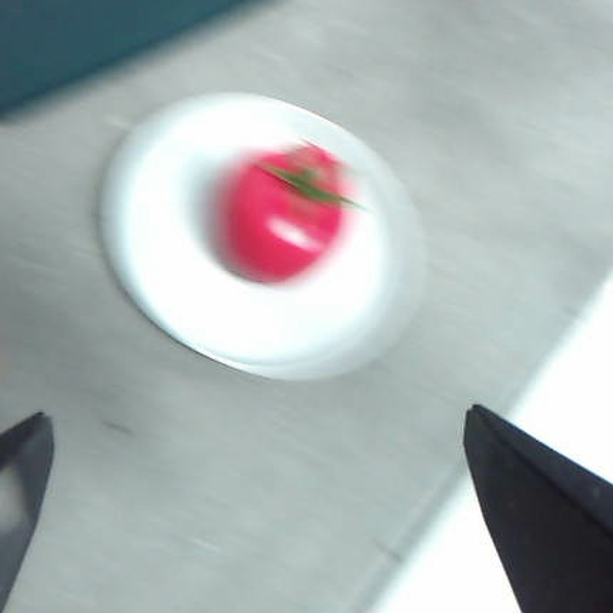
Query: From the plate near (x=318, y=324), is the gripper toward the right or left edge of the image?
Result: left
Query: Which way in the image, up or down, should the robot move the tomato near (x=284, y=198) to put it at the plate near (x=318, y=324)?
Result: down
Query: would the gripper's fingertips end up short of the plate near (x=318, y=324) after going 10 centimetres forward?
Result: yes
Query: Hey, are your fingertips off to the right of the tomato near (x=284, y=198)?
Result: no
